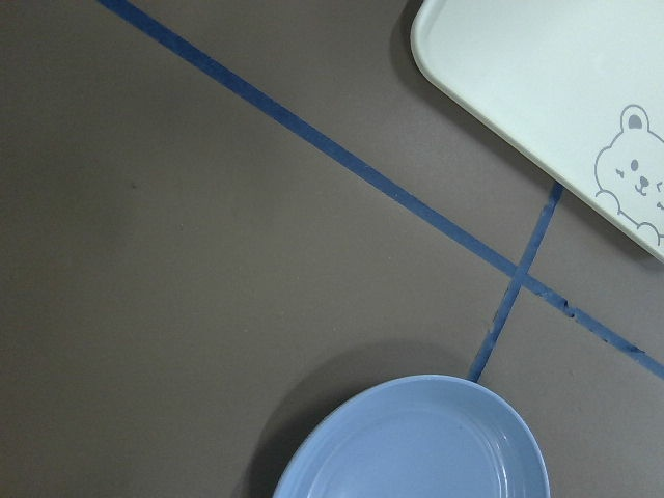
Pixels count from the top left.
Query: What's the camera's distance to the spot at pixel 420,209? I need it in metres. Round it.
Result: 0.33m
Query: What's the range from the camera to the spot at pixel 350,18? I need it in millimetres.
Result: 311mm
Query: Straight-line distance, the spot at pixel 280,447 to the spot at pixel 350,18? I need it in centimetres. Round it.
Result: 27cm
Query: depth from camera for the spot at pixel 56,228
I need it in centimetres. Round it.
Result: 26cm
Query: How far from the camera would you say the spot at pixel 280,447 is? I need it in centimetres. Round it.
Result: 30cm
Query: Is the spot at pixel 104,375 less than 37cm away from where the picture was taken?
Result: yep
